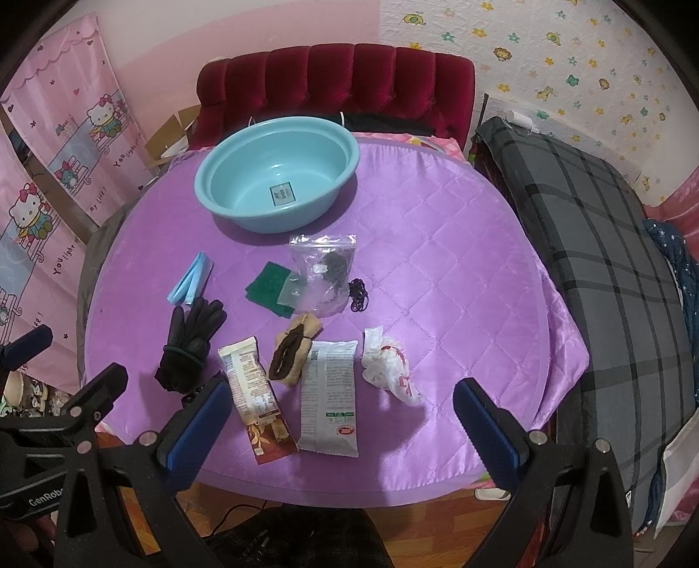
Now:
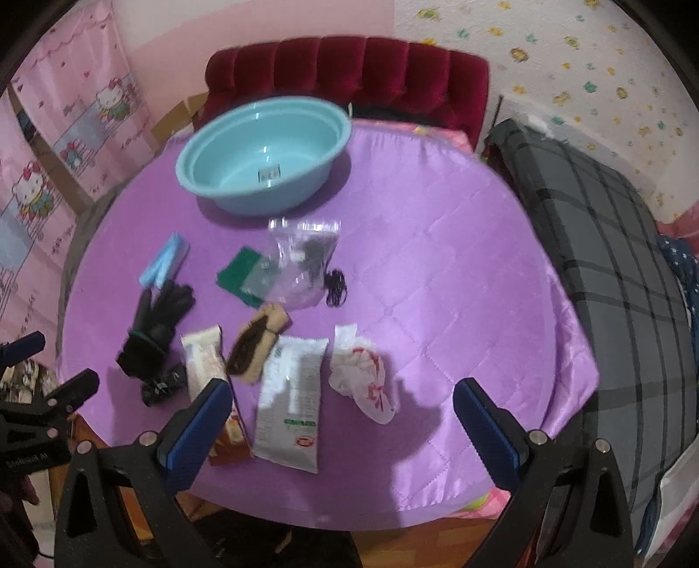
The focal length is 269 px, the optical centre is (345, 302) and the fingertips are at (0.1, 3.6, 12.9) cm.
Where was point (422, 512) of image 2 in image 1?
[447, 483]
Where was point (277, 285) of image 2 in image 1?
[308, 296]
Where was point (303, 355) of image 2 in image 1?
[337, 356]
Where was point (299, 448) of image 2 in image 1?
[341, 436]
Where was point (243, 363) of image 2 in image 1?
[285, 368]
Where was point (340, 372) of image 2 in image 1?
[373, 367]
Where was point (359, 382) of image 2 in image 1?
[391, 374]
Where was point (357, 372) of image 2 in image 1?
[387, 366]
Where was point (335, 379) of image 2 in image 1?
[369, 374]
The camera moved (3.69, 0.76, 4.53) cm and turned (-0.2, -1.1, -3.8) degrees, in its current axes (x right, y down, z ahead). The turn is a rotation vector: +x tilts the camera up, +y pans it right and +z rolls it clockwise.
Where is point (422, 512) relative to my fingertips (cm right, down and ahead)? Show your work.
Same point in image 1: (447, 483)
Lens distortion: too large to triangulate
Depth ~ 21.4 cm
Right of the camera ~ 8.3 cm
Down from the camera ~ 22.5 cm
From the fingertips = (right, down, depth) - fingertips = (8.3, 22.5, 21.4) - (0.1, 3.6, 12.9) = (8.2, 18.9, 8.5) cm
Would closing now pinch that exact spot? no
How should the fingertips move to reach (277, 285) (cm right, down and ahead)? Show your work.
Same point in image 1: (308, 296)
Lens distortion: small
With the camera's turn undone = (308, 296) rotated by (0.2, 1.1, 3.8) degrees = (314, 293)
Disparity in x = 314 - 277 = 37 px
Pixels from centre = 314 - 345 = -31 px
Depth = (focal length * move right - pixels from centre * move ahead) / disparity = (269 * 3.69 - (-31) * 4.53) / 37 = (992.61 - (-140.43)) / 37 = 1133.04 / 37 = 30.6 cm
Right of the camera ~ -7.9 cm
Down from the camera ~ -2.0 cm
From the fingertips = (right, down, depth) - fingertips = (-7.9, -2.0, 30.6) - (0.1, 3.6, 12.9) = (-8.0, -5.6, 17.7) cm
Would closing now pinch that exact spot? no
